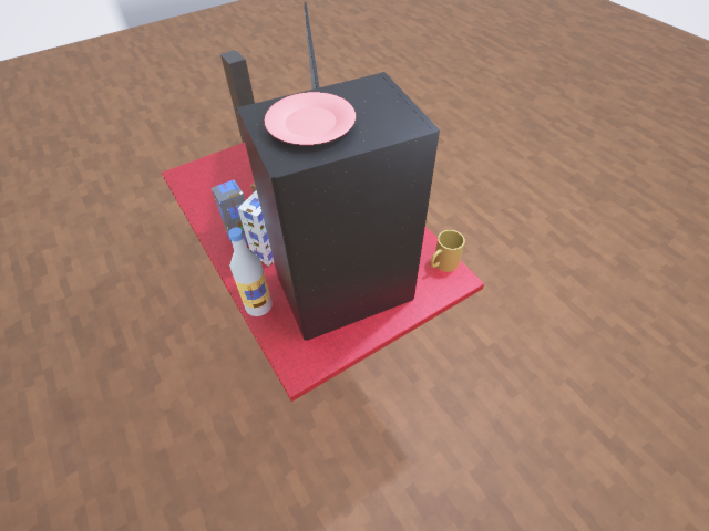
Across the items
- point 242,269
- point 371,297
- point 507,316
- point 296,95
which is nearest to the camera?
point 296,95

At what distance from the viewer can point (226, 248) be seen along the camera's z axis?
55.94 inches

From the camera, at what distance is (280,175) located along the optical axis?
0.781m

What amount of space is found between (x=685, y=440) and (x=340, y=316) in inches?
67.87

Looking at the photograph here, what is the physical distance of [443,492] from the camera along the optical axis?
1.813 m

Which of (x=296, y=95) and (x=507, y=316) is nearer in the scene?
(x=296, y=95)

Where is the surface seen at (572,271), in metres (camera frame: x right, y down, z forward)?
(1.199, 0.034, 2.502)

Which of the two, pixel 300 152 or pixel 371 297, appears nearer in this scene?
pixel 300 152

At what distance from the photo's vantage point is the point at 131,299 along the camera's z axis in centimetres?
243.3

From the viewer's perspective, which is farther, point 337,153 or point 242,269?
point 242,269

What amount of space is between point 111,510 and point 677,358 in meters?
2.577

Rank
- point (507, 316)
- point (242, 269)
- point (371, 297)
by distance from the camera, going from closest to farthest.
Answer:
1. point (242, 269)
2. point (371, 297)
3. point (507, 316)

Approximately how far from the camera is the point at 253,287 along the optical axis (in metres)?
1.159

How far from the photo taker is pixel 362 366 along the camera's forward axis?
2.164m

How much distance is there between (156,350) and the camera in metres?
2.238

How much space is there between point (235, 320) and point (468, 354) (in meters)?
1.180

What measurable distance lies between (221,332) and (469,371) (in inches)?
48.61

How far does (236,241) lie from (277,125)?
0.316 meters

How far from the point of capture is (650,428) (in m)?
1.959

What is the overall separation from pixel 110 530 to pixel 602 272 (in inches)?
102.71

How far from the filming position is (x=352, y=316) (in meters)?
1.217

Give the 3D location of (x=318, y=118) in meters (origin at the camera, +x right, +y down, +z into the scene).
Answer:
(-0.070, -0.284, 0.879)

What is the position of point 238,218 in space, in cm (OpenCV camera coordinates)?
(-34.1, -13.9, 133.9)
